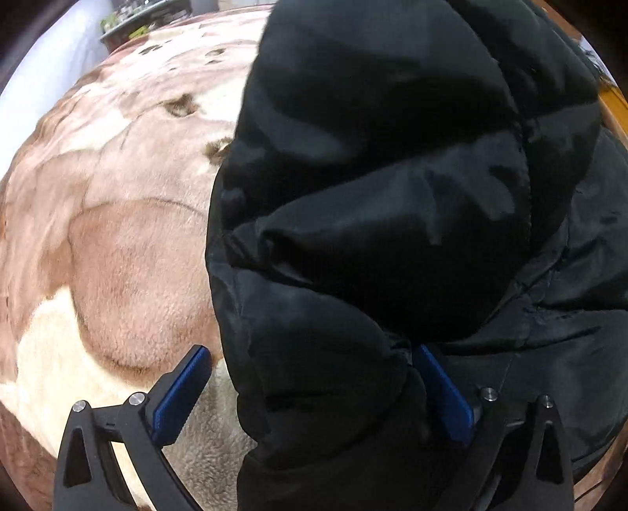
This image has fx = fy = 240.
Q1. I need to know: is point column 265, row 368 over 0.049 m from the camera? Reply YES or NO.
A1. YES.

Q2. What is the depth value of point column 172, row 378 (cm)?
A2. Approximately 7.5 cm.

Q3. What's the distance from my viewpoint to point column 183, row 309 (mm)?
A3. Approximately 115 mm.

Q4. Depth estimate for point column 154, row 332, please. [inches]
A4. Approximately 4.3 in.

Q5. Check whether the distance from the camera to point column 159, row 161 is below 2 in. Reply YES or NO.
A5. NO.

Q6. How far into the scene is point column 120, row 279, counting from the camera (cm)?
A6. Approximately 11.8 cm.

